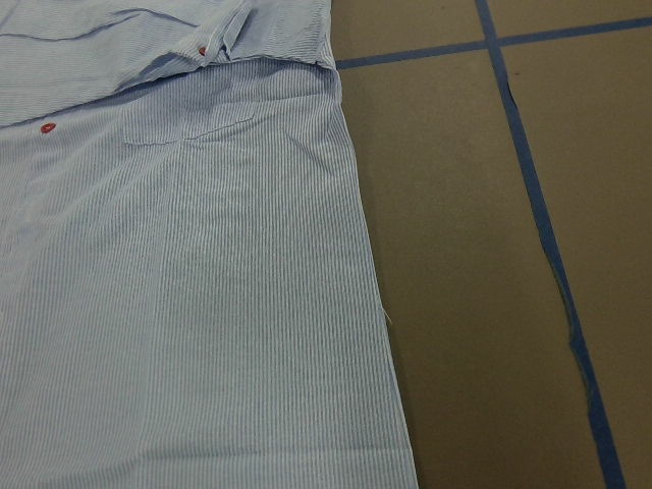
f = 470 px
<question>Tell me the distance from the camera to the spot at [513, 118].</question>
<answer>approx. 0.357 m</answer>
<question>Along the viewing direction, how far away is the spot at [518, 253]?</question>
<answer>approx. 0.310 m</answer>
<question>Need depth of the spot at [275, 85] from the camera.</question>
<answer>approx. 0.400 m</answer>
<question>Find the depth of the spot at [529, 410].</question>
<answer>approx. 0.269 m</answer>
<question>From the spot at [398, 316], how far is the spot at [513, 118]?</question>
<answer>approx. 0.179 m</answer>
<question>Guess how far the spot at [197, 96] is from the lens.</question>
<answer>approx. 0.407 m</answer>
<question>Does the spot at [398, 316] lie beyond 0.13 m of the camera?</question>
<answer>yes</answer>
